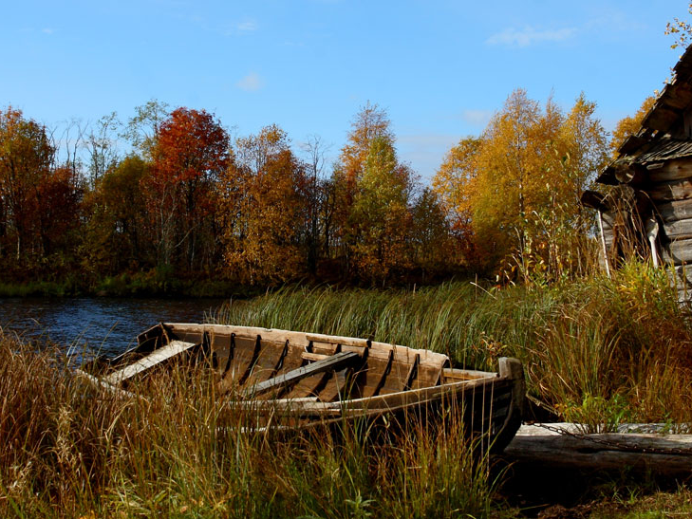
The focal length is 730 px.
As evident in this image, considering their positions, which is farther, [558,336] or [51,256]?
[51,256]

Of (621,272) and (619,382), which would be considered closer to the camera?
(619,382)

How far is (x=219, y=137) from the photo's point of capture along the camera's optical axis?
38.1 meters

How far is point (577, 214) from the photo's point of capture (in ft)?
34.4

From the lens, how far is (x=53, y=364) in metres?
5.16

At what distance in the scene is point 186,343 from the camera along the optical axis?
8848mm

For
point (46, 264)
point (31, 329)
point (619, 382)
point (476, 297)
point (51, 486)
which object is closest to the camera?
point (51, 486)

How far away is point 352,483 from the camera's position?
13.4ft

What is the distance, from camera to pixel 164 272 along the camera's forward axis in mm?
30751

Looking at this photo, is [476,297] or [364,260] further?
[364,260]

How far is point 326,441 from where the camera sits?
4909 mm

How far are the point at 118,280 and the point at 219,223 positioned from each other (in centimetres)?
583

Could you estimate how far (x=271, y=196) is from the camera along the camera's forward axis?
33.1 m

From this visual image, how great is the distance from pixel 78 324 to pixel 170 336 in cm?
1133

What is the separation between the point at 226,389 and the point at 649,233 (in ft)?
22.3

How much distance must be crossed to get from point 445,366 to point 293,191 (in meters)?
28.2

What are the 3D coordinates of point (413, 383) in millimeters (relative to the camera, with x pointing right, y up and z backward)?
(649, -1198, -7122)

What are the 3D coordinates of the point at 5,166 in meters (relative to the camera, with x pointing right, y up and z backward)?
(-16.92, 4.62, -35.45)

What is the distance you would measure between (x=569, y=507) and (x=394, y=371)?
247cm

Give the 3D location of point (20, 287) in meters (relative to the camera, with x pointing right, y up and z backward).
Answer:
(-12.31, -1.03, -27.24)

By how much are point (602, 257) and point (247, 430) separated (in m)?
7.04

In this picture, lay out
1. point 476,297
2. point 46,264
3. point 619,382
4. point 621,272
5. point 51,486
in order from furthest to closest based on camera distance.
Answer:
point 46,264 → point 476,297 → point 621,272 → point 619,382 → point 51,486

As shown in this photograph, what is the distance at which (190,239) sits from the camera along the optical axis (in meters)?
35.4
